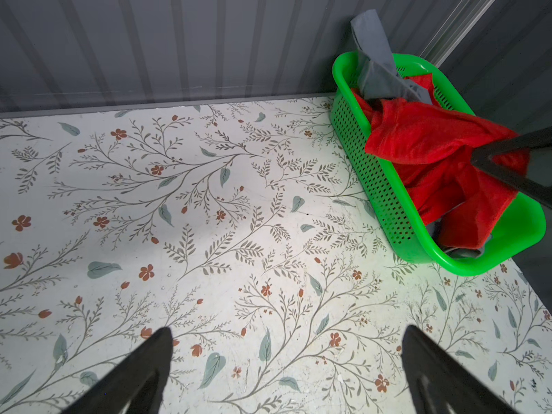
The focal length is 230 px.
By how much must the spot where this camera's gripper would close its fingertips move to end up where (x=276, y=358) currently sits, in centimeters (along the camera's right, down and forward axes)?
(-0.2, 11.5, 17.8)

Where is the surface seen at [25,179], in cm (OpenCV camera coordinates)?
(-29.6, -3.1, 29.0)

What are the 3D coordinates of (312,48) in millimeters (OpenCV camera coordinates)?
(66, -267, 417)

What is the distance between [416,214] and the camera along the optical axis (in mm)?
284

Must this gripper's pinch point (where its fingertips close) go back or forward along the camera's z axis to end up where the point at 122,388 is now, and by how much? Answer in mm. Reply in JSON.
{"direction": "back", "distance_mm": 25}

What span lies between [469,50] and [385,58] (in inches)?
10.10

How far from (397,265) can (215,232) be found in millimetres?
286

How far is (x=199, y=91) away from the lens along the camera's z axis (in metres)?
0.42

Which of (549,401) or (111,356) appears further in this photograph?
(549,401)

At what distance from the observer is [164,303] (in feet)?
0.89

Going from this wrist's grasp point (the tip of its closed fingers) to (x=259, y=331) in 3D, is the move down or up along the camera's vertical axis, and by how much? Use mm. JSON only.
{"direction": "down", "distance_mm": 89}

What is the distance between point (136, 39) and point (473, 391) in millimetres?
433

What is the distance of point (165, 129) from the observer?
363 mm

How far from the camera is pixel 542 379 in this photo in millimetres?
339

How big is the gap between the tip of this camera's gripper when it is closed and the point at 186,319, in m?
0.21

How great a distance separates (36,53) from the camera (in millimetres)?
296

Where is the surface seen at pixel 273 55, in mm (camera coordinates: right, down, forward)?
(-4, -245, 403)

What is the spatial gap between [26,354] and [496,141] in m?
0.48

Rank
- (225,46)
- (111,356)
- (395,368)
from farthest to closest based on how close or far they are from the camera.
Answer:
(225,46), (395,368), (111,356)

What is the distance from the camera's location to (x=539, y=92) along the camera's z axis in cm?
38.6

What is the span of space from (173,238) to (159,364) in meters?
0.23

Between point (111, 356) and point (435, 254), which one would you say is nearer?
point (111, 356)

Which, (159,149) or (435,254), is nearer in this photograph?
(435,254)

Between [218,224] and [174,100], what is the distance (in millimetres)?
238

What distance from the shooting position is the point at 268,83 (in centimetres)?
45.2

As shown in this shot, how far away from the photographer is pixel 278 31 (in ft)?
1.21

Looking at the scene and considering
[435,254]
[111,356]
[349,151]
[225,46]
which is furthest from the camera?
[349,151]
